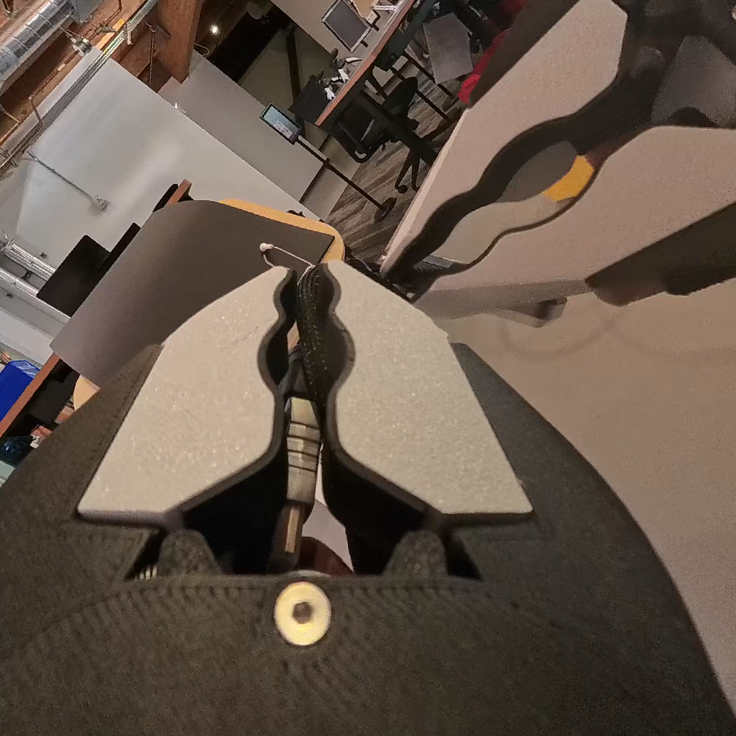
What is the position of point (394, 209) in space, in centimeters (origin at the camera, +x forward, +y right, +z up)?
(336.5, 17.5, 123.2)

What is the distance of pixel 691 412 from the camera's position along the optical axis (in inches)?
12.03

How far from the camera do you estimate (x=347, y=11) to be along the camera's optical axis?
9.505ft

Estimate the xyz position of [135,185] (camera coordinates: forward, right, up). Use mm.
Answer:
(4135, -2427, 1888)

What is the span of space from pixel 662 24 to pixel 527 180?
2.14 inches

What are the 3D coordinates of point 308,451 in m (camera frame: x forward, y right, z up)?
(0.102, -0.014, -0.018)

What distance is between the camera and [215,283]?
1.733 ft

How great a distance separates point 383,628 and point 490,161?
0.12m

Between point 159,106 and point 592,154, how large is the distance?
5.40 meters

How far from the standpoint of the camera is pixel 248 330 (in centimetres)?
9.5

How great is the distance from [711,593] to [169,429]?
285mm

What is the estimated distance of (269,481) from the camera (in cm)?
7.2

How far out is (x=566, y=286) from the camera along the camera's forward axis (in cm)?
13.0

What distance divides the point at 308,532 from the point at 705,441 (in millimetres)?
404

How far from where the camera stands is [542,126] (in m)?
0.12

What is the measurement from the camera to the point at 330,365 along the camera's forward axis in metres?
0.10

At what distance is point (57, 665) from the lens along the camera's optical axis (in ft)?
0.15
